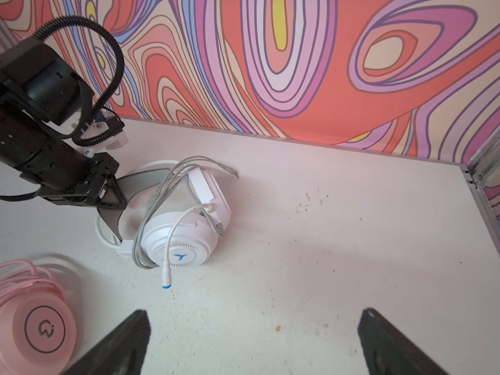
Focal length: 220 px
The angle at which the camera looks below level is 47°.
